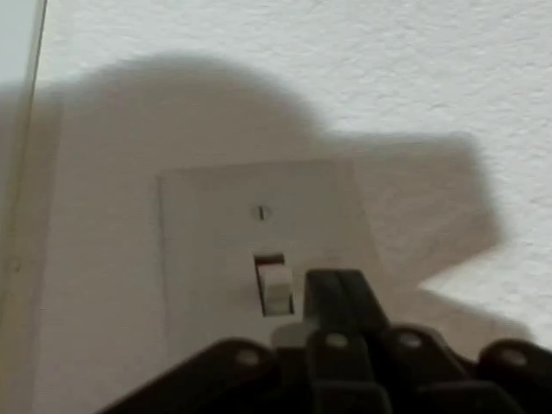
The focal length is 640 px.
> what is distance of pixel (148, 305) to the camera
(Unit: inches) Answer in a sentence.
Pixel (148, 305) has a depth from the camera of 7.9 in.
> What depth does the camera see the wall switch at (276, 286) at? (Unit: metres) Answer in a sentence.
The z-distance from the camera to the wall switch at (276, 286) is 0.201 m.
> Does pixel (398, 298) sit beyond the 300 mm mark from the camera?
no
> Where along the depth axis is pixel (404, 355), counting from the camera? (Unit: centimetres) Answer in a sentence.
In camera coordinates, pixel (404, 355) has a depth of 12.3 cm.
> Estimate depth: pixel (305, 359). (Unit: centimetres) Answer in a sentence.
Pixel (305, 359) sits 12.1 cm from the camera.
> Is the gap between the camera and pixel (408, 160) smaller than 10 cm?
no
